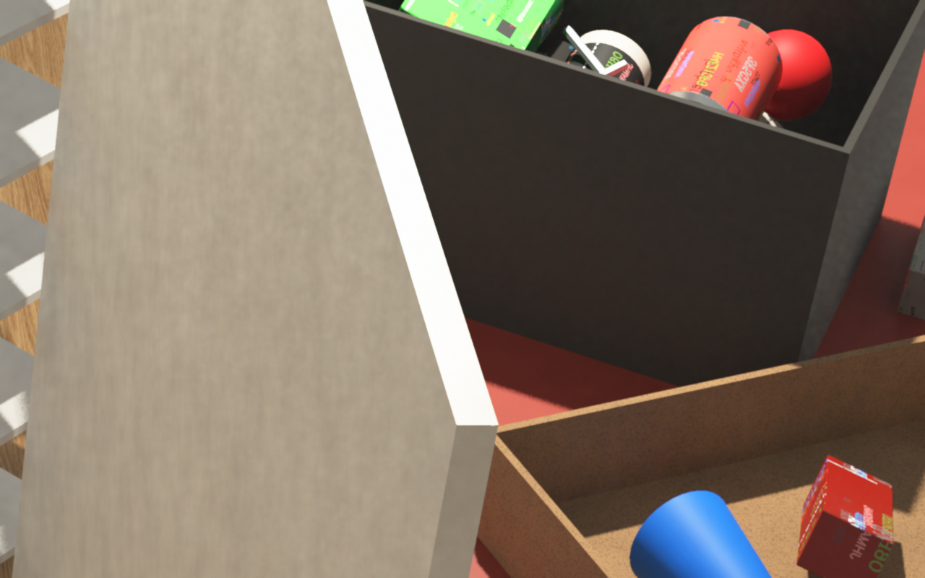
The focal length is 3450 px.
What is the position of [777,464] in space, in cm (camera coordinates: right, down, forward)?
(21.4, 11.9, 235.1)

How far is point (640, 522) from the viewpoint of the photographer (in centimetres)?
227.4

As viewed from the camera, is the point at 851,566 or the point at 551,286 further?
the point at 551,286

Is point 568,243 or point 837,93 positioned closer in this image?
point 568,243

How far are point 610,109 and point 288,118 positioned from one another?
362mm

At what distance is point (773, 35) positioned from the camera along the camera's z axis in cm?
251.9

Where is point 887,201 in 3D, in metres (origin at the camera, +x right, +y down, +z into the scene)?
(0.329, -0.067, 2.668)

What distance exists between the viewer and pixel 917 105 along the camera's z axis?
2.80m

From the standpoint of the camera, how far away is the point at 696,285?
2372 mm

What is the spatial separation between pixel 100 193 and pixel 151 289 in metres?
0.30

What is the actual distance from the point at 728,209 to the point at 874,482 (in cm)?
21.1

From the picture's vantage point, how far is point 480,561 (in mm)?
2220

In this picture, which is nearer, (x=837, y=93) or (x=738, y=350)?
(x=738, y=350)

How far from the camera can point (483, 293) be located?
7.984 ft

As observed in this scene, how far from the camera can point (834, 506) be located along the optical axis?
213.2cm

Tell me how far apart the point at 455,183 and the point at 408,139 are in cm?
4.5

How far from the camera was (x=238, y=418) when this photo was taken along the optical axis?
7.127 ft
